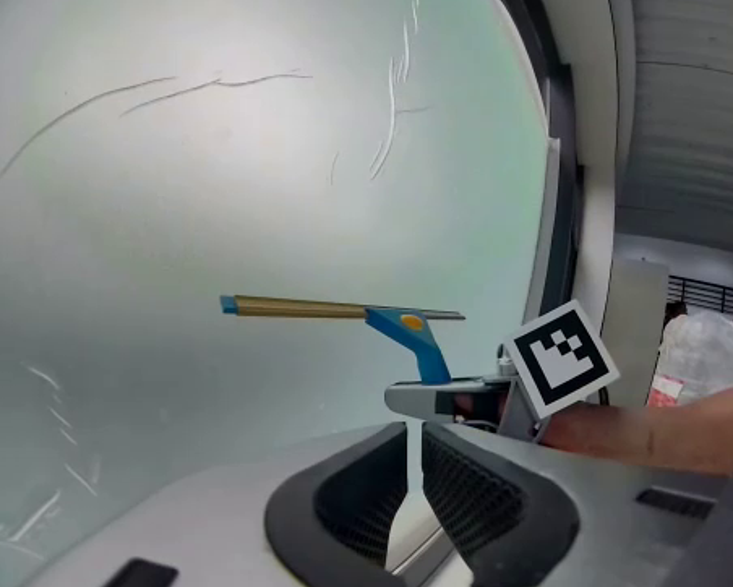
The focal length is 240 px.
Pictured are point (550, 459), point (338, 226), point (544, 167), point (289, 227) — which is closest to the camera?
point (550, 459)

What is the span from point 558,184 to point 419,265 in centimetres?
90.1

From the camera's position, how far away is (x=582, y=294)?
1315 mm

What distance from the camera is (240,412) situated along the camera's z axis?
7.26 inches

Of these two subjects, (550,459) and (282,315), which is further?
(282,315)

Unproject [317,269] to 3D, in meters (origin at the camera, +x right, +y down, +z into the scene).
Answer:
(-0.043, -0.021, 0.217)

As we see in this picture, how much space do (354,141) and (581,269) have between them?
74.64 inches

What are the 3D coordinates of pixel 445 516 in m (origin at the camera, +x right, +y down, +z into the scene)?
(0.029, 0.093, 0.076)

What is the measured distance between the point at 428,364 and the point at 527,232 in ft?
2.218

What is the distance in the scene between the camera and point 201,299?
160mm

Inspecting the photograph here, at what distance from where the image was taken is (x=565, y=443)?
13.0cm

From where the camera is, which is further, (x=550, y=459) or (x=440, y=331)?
(x=440, y=331)

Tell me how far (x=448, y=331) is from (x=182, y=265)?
36.6 cm

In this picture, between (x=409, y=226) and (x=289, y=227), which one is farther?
(x=409, y=226)

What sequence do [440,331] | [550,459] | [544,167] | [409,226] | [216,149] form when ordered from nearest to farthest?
[550,459] → [216,149] → [409,226] → [440,331] → [544,167]

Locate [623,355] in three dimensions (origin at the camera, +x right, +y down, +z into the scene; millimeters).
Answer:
(1687, 405, 1065)

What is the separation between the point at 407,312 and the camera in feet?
0.842

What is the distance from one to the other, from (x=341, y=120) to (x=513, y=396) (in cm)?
27.2

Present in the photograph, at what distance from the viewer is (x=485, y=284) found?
474 mm

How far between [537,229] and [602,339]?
119.3 centimetres

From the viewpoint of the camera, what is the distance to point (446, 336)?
39.4 cm

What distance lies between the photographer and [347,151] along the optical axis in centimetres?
21.6

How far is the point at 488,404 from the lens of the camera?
16.7 cm
